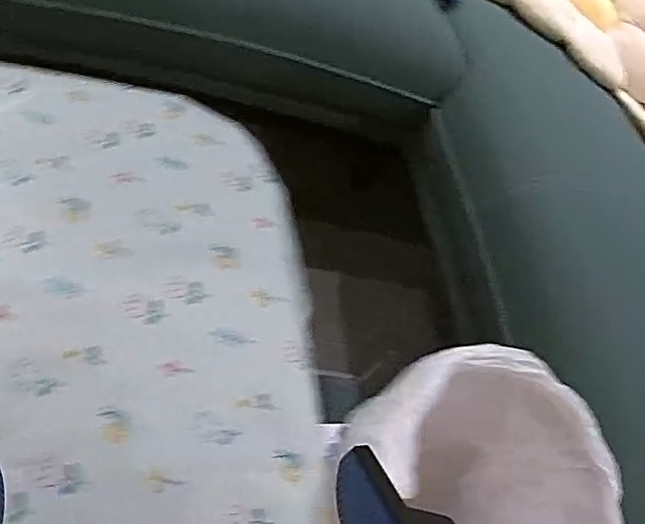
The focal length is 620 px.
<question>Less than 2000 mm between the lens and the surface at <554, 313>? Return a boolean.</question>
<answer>true</answer>
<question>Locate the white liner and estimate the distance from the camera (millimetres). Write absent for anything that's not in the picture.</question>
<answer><504, 496>, 487 mm</answer>
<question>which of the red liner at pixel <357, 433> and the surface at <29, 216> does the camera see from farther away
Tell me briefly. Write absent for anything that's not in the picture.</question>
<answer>absent</answer>
